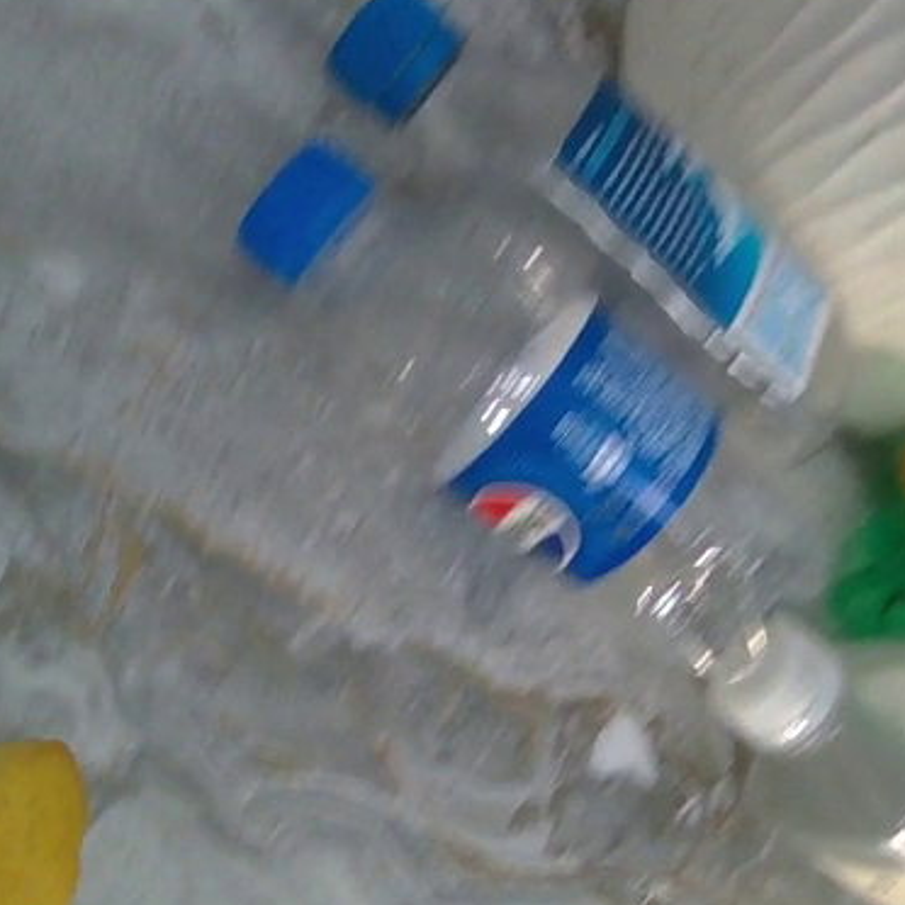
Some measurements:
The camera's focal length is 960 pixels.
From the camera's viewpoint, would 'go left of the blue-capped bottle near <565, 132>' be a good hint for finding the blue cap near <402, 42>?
Yes.
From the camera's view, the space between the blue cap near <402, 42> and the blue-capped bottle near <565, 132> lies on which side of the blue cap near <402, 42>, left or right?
Right.
